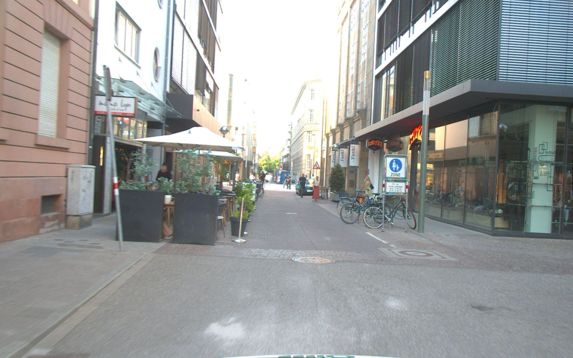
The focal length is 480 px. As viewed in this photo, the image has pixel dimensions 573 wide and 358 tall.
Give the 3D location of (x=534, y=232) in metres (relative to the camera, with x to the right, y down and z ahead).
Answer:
(7.05, 1.56, 13.99)

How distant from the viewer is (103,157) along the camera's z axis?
1388 centimetres

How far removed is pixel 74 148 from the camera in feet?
37.3

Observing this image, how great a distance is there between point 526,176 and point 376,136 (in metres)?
12.8

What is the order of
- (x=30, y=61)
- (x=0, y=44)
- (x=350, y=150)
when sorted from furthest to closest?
(x=350, y=150), (x=30, y=61), (x=0, y=44)

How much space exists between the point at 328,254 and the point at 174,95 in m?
16.6

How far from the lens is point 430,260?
370 inches

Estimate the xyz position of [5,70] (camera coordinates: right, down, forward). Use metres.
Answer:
(-4.89, -1.72, 8.24)

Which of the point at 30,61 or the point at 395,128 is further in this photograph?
the point at 395,128

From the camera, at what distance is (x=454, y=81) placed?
17.0m

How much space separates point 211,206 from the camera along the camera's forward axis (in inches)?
387

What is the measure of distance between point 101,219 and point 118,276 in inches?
284

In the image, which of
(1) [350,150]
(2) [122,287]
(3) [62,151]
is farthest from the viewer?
(1) [350,150]

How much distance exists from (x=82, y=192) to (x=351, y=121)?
28.6 metres

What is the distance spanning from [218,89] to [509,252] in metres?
33.0

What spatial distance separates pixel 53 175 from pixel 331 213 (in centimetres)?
1390

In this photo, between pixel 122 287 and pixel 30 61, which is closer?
pixel 122 287

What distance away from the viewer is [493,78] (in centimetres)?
1424

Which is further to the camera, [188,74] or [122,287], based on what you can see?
[188,74]

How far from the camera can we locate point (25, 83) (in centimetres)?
899

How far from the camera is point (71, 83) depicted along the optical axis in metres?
11.0

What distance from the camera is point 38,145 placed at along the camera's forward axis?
945cm

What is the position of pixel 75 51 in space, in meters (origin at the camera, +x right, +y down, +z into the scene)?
(-4.99, -2.74, 11.13)
